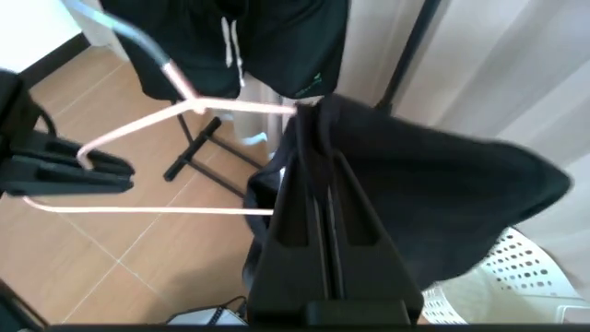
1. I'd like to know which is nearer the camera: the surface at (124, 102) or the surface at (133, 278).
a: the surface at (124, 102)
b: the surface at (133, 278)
b: the surface at (133, 278)
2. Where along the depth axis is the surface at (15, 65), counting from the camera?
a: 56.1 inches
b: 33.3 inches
a: 56.1 inches
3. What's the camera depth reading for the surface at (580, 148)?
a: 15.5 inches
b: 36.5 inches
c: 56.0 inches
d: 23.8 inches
d: 23.8 inches
